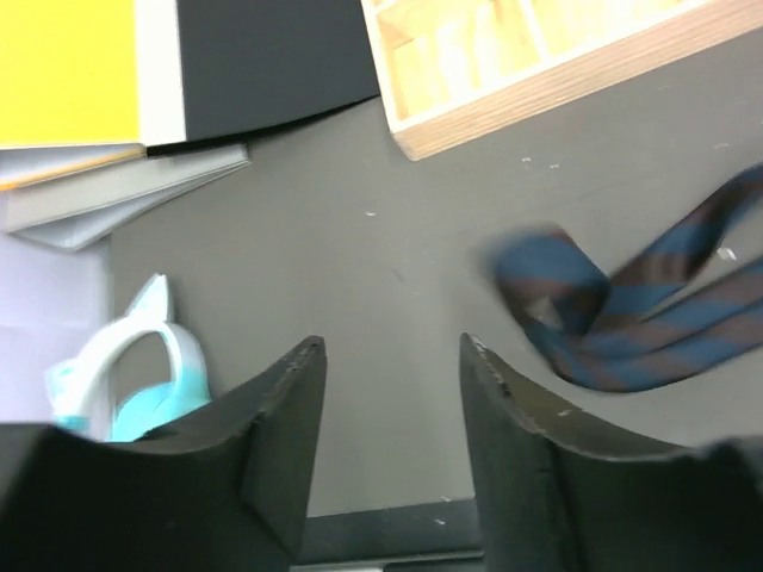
What distance lies between the brown-and-blue striped fabric necktie and the tips of the gripper? I need it in inches. Leave out the unit. -> 8.2
How much more must the gripper move forward for its fingers to be level with the teal headphones? I need it in inches. Leave out the unit. -> 5.5
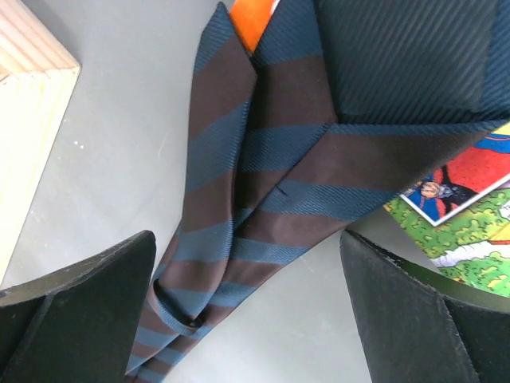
What distance lies between the brown-and-blue striped fabric necktie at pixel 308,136 and the tips of the gripper? I need it in inches. Leave out the unit. -> 2.3
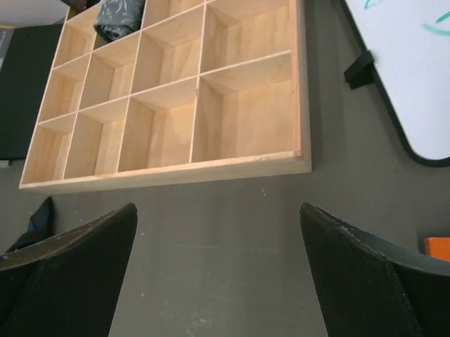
What distance lies between the whiteboard at pixel 405,34 and the tips of the gripper? I need it in inches. Leave out the unit. -> 8.4
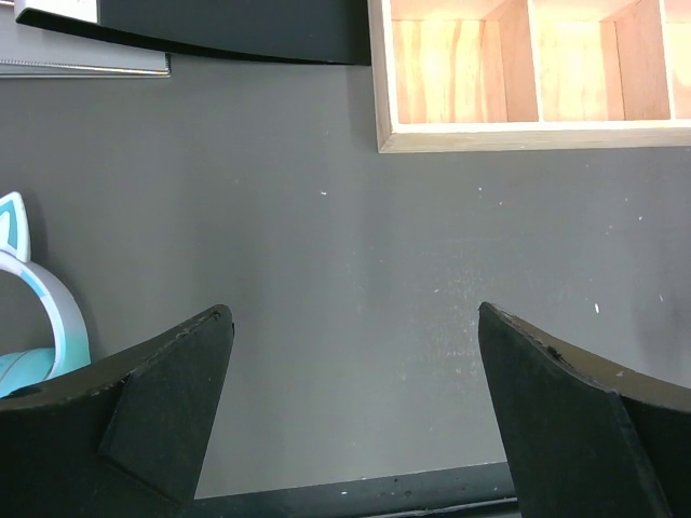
What distance lies between the wooden tray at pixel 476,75 and the tips of the gripper? I need it in inches. Leave out the unit. -> 11.2
